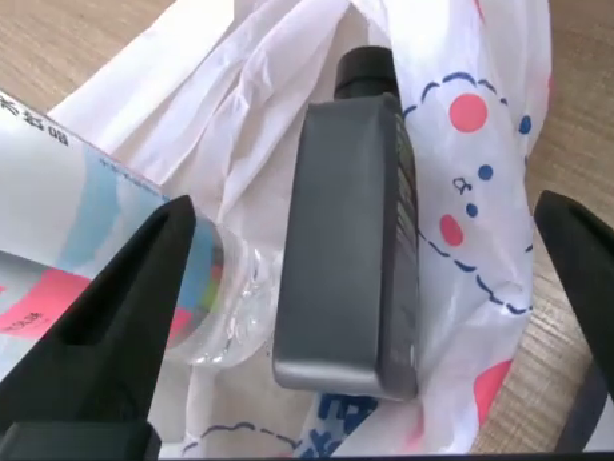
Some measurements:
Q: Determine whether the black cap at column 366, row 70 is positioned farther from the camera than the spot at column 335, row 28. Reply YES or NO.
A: NO
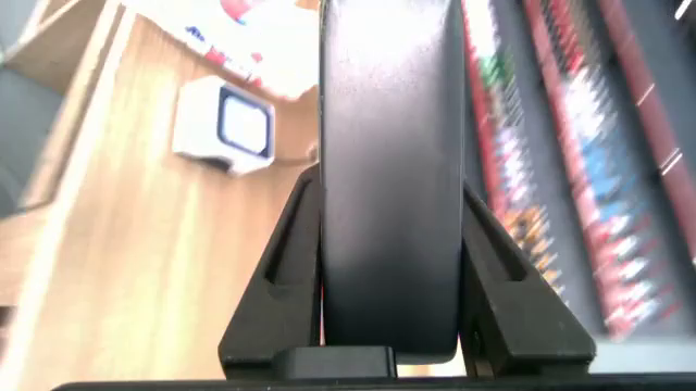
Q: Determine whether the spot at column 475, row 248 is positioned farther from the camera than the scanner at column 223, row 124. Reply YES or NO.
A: NO
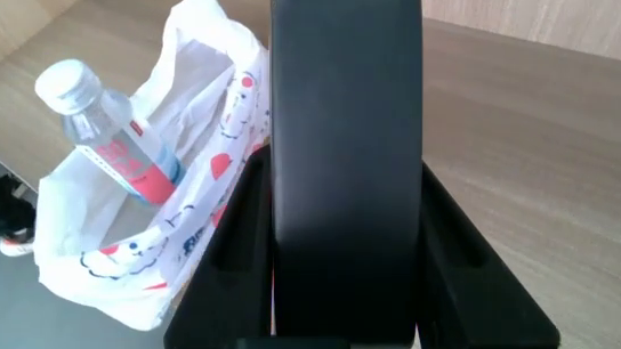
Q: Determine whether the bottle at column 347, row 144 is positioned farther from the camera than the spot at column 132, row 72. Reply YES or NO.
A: NO
